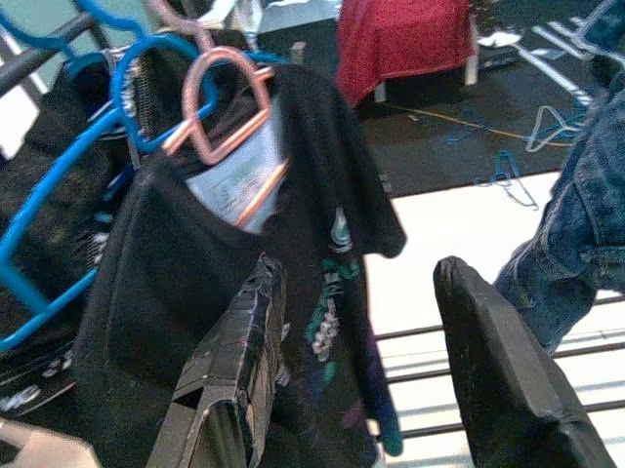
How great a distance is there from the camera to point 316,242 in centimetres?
41.4

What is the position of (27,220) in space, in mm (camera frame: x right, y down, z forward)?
(-152, -5, 206)

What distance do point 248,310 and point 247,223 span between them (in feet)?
0.77

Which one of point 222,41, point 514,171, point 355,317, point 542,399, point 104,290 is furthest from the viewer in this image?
point 514,171

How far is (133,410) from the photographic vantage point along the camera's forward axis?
20.5cm

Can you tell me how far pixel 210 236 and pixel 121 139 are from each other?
0.09m

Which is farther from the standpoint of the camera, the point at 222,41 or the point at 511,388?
the point at 222,41

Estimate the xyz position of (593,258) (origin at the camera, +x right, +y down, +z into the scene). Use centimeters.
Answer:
(21.3, 2.2, 30.2)

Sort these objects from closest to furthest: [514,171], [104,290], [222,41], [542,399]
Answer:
[542,399] → [104,290] → [222,41] → [514,171]

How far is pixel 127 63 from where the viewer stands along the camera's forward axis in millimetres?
243

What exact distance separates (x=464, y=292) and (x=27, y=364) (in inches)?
9.80

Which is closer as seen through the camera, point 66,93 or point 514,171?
point 66,93

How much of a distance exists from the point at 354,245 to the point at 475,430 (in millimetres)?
391

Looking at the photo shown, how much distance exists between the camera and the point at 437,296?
10.0cm

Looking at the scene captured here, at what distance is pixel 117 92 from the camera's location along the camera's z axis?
240mm

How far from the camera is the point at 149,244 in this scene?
0.22 m

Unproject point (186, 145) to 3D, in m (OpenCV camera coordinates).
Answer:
(-0.087, -0.057, 0.265)

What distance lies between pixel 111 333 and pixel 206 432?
0.530ft

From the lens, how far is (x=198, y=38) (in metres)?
0.25

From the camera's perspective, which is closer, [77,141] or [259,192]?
[77,141]

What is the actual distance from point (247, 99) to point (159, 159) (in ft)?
0.34

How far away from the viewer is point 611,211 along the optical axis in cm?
28.2

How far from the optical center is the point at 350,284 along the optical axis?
1.560 feet
